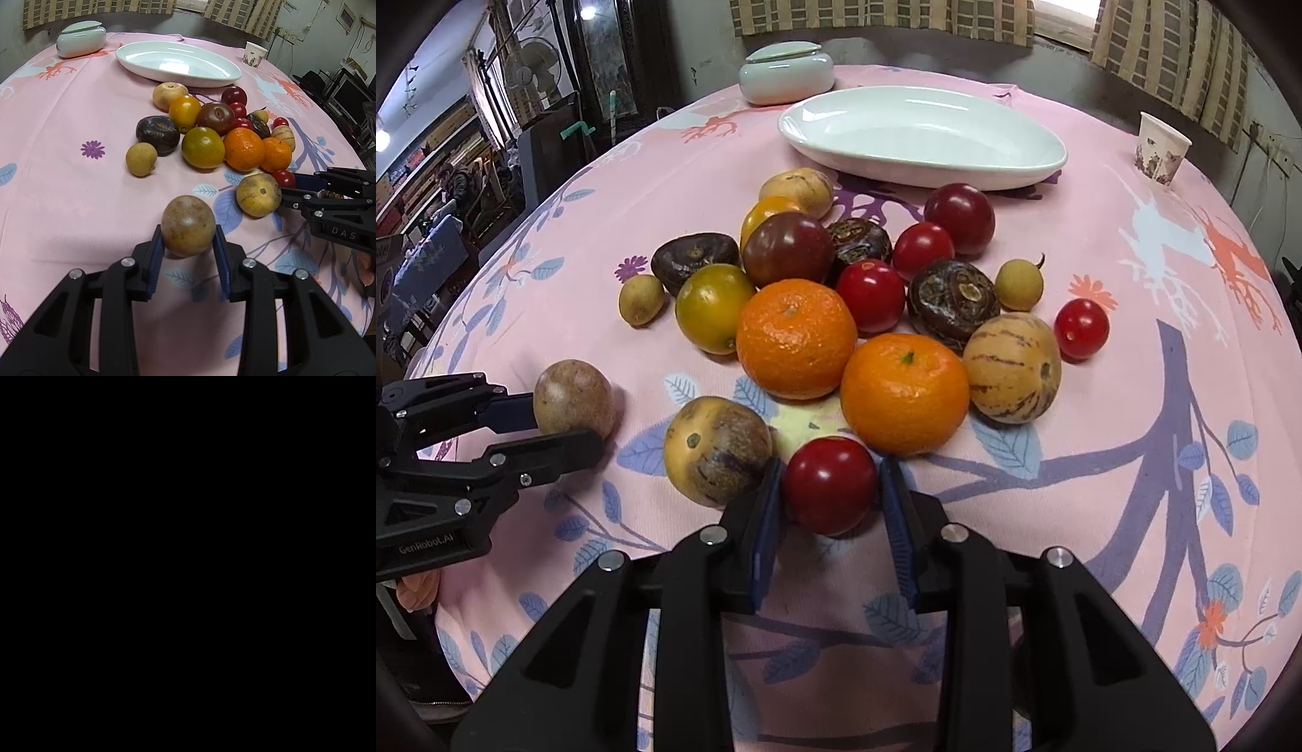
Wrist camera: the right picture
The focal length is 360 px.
* **camera depth of the red cherry tomato at pixel (831, 483):** 0.100 metres
* **the red cherry tomato at pixel (831, 483) grip opening:** 0.029 metres
* **the yellow-brown striped fruit at pixel (718, 449) camera distance:** 0.107 metres
